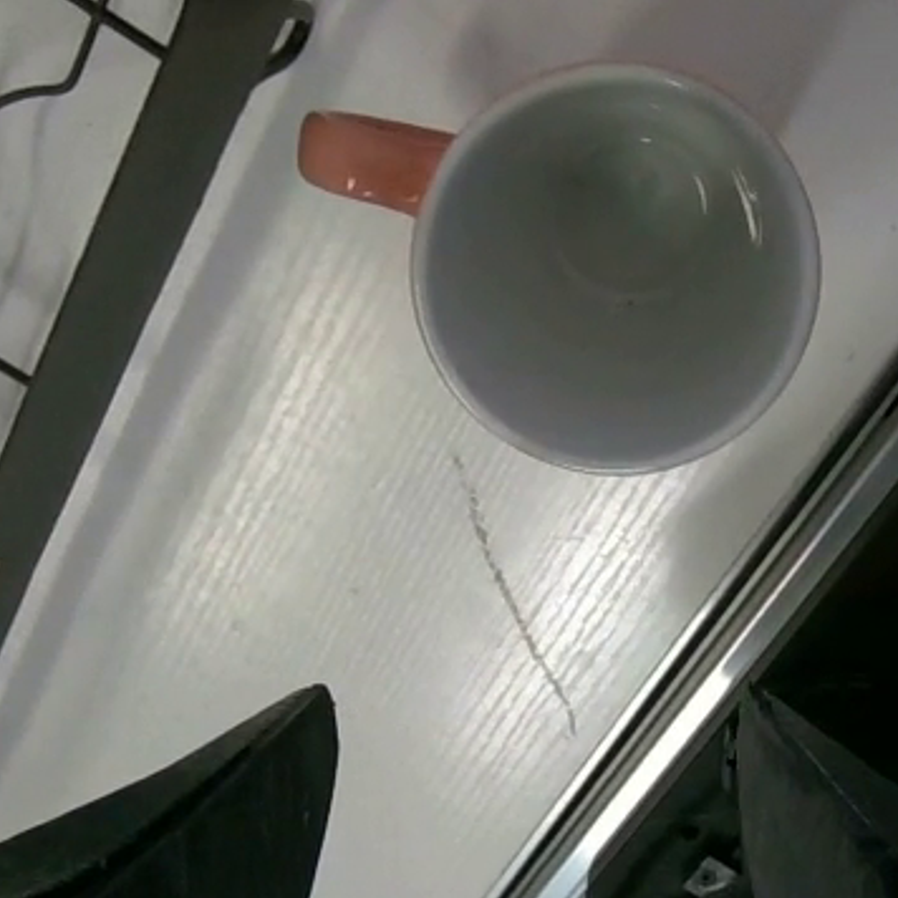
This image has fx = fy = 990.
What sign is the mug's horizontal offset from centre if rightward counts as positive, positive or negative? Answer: positive
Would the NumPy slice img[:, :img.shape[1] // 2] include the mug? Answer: no
